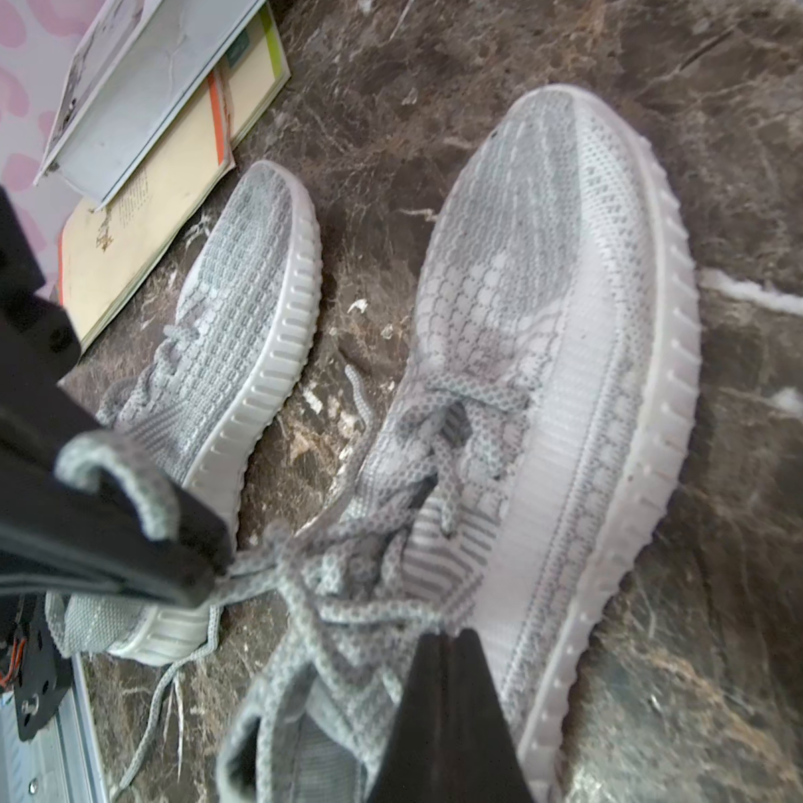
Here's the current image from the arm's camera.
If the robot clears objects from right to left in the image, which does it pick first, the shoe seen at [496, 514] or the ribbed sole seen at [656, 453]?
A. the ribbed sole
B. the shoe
A
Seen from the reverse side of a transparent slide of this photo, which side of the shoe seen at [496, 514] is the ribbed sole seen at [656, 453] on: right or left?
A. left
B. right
A
